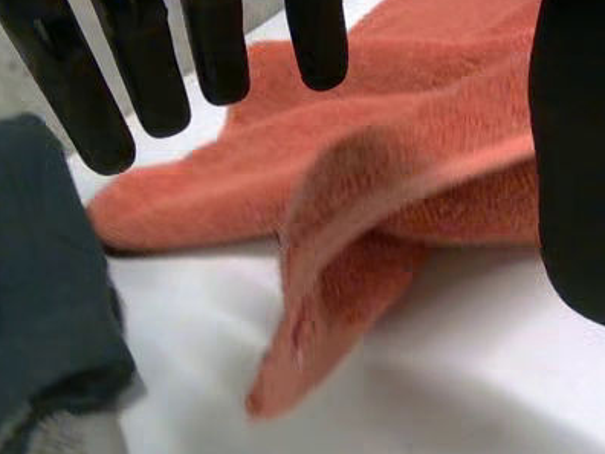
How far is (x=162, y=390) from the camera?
224 millimetres

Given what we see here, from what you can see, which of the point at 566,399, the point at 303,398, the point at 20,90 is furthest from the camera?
the point at 20,90

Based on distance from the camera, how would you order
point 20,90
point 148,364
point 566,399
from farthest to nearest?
point 20,90 > point 148,364 > point 566,399

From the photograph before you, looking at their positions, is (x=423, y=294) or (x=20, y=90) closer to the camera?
(x=423, y=294)

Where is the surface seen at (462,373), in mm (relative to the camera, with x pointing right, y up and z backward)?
(46, -42, -170)

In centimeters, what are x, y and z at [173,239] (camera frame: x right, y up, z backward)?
(-6.5, -0.6, -30.5)

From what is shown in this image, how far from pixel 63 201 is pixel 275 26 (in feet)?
1.475

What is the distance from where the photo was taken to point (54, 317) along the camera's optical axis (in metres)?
0.230

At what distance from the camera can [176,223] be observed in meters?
0.302

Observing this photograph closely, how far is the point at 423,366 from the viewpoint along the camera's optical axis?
0.178 meters

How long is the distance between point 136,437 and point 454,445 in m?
0.114

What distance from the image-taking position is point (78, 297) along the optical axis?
239 mm

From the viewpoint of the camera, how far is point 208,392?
8.38 inches

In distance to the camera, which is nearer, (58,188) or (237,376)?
(237,376)

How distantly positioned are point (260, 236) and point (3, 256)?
10.9 cm

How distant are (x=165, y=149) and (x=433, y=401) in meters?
0.364

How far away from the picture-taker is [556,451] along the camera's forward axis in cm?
13.9

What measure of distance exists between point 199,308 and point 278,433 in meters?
0.090

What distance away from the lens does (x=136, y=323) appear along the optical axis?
0.272m

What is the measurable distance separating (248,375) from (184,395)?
2.6cm

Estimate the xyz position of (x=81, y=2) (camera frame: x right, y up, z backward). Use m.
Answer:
(-0.221, 0.225, -0.615)

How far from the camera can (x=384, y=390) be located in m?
0.177

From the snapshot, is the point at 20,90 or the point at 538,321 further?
the point at 20,90
